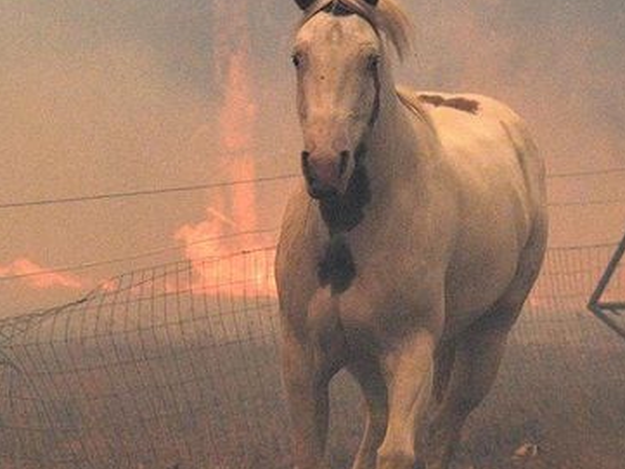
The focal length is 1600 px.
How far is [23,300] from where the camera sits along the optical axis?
3295 cm

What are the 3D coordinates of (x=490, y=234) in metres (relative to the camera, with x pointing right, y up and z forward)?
(1.11, 0.00, 9.91)

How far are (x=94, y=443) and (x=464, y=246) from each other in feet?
20.7

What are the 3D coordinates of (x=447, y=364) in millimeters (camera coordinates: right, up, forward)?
(927, -891, 10941)

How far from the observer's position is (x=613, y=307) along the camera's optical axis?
15925mm

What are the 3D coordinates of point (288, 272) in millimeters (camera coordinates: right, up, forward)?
(-131, -208, 8760)

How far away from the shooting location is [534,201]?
1139cm

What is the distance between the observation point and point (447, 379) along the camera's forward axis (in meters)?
11.0

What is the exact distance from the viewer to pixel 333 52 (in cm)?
798

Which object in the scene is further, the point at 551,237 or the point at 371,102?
the point at 551,237

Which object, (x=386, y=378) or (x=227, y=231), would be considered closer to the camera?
(x=386, y=378)

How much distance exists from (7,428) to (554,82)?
2736 cm

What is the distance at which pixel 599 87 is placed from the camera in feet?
134

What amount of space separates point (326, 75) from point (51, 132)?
28082mm

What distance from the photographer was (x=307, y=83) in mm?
7936

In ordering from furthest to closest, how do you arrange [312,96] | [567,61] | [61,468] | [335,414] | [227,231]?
[567,61] → [227,231] → [335,414] → [61,468] → [312,96]

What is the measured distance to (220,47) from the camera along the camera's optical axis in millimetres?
36427

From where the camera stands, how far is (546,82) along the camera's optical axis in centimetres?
4065

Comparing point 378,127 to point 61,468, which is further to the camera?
point 61,468

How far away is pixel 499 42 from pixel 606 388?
23636mm

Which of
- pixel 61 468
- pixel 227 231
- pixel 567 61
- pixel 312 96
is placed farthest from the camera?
pixel 567 61

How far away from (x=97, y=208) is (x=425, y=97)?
2539cm

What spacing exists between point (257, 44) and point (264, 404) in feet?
68.1
